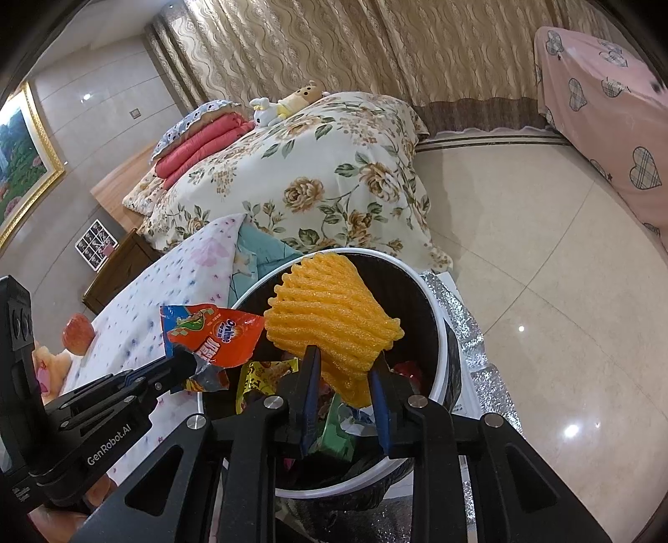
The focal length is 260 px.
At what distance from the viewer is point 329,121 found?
68.3 centimetres

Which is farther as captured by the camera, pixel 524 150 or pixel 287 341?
pixel 524 150

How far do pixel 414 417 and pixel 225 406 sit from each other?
0.608 feet

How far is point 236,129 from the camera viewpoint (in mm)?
1113

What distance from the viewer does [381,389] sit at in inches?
3.36

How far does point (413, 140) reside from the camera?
3.616ft

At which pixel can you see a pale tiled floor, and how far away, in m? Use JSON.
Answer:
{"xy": [543, 259], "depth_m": 0.611}

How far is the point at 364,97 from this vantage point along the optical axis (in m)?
0.921

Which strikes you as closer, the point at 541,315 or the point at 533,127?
the point at 541,315

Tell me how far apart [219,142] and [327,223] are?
32.30 inches

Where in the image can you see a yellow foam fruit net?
[330, 309]

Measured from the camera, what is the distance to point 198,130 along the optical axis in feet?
3.401

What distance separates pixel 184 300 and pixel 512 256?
831mm

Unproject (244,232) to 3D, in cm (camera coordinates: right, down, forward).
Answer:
(-16.5, -9.5, 42.0)

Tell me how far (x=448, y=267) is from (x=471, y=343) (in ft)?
1.257

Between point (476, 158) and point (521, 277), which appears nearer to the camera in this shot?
point (521, 277)

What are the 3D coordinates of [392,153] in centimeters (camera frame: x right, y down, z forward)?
(15.8, -39.7, 68.6)

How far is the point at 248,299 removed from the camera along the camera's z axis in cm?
23.8

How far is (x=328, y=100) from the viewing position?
2.889 ft
